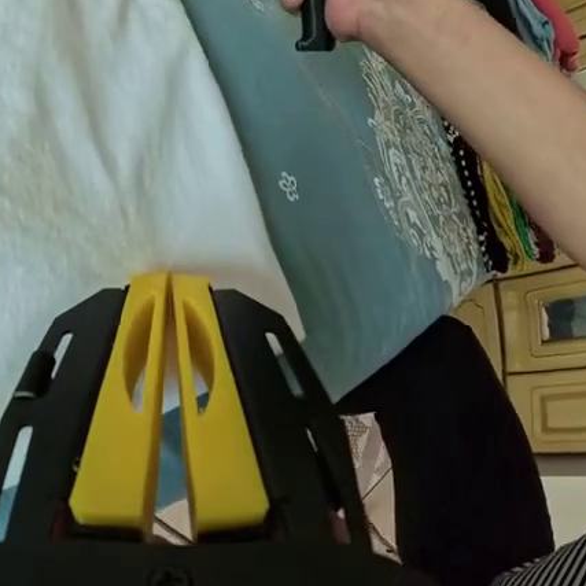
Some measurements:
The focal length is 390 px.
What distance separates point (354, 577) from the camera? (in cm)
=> Approximately 5.2 cm.
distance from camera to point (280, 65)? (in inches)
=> Roughly 15.5 in.
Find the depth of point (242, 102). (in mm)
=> About 329 mm from the camera.
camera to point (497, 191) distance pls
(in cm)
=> About 87.5 cm.
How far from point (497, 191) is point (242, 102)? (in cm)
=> Roughly 77.0 cm.
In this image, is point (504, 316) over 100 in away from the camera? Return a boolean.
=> false
